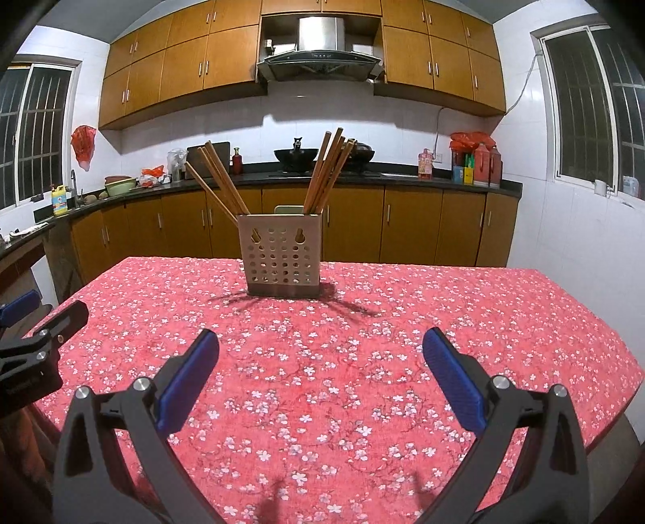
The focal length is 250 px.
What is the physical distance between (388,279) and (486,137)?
6.785ft

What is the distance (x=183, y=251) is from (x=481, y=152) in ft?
7.83

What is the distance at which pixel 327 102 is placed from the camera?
67.84 inches

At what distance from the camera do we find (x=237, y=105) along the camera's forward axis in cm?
170.5

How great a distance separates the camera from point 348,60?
124.8 cm

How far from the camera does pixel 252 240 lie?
38.1cm

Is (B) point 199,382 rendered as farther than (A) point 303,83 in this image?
No

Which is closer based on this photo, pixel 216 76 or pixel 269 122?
pixel 216 76

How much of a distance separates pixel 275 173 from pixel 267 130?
0.51 meters

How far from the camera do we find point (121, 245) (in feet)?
4.60

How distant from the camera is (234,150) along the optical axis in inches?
72.08

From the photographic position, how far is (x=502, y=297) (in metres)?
0.41

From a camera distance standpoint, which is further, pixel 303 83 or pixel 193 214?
pixel 303 83

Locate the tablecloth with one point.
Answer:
[444,323]

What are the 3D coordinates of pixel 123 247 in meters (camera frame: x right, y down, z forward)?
(-1.498, -0.119, 1.436)

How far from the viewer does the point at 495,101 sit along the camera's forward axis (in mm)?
1336

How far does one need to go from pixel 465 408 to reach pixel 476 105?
2.29 meters

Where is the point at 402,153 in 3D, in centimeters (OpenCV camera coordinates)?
(68.9, -92.6, 187.9)
